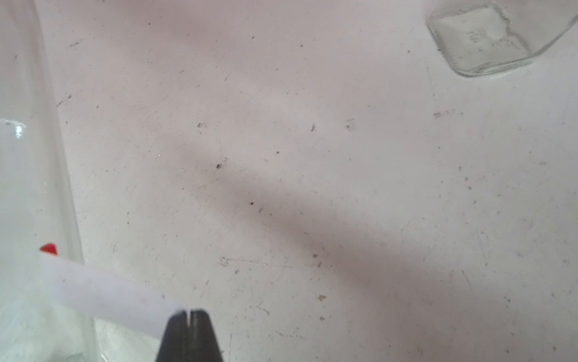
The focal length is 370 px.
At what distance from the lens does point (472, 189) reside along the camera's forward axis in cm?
25.2

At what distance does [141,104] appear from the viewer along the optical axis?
0.250 metres

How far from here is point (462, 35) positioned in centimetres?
28.4

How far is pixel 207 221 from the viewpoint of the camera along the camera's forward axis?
0.758 ft

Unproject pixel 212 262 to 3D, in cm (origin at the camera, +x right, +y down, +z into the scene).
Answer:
(-4.7, 4.5, 22.5)

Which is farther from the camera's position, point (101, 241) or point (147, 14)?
point (147, 14)

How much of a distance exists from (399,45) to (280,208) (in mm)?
140

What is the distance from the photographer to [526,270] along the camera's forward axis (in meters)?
0.241

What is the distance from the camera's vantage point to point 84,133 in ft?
0.786

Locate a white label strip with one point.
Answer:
(107,294)

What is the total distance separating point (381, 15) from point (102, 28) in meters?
0.218

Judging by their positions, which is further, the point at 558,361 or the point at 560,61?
the point at 560,61

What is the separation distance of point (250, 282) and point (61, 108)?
0.586 feet

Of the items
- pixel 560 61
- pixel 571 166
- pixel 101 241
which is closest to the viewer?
pixel 101 241

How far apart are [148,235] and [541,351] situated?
20.8 centimetres

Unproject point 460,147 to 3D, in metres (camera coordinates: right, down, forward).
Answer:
(0.099, -0.021, 0.259)

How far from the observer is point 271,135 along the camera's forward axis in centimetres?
25.1

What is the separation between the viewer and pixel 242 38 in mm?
273
